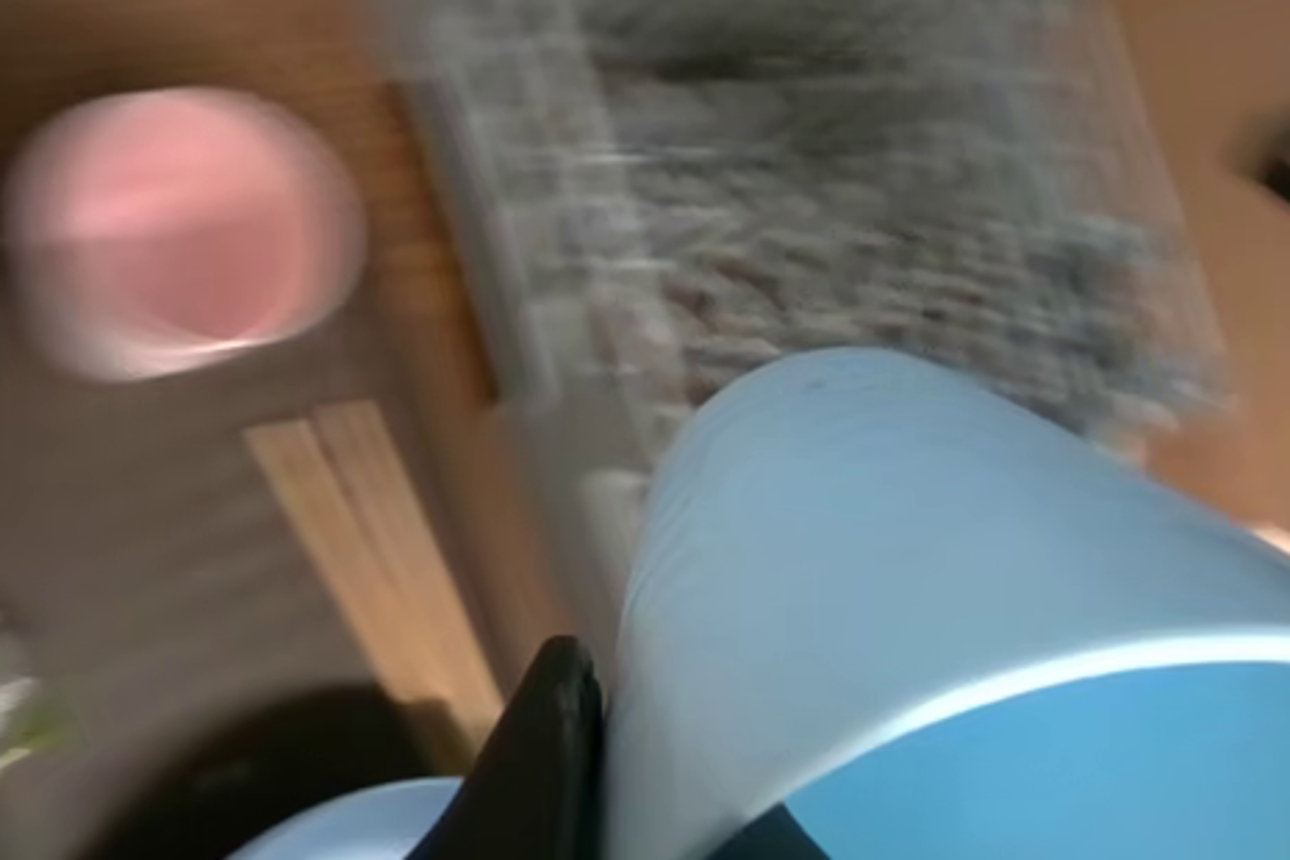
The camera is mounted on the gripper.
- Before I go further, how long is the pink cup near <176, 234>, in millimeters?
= 128
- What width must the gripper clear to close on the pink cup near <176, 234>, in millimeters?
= 78
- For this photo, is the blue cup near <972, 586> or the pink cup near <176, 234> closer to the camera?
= blue cup
